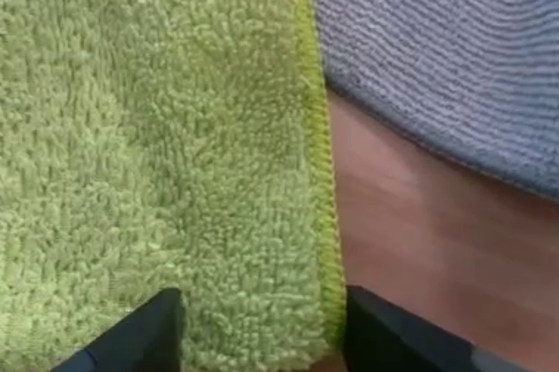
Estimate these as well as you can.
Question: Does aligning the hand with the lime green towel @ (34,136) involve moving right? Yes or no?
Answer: No

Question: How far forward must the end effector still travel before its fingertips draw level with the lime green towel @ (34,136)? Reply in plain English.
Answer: Measured along the approach axis, the fingertips are short of the lime green towel @ (34,136) by 29 millimeters.

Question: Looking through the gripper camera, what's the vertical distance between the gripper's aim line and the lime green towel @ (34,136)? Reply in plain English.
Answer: For the arm to point straight at the lime green towel @ (34,136), its up/down shift in the gripper's own frame is 34 millimeters up.

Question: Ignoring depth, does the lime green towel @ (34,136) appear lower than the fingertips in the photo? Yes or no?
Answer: No.

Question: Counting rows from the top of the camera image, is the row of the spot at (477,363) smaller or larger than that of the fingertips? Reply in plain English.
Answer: The row number is larger for the spot at (477,363).

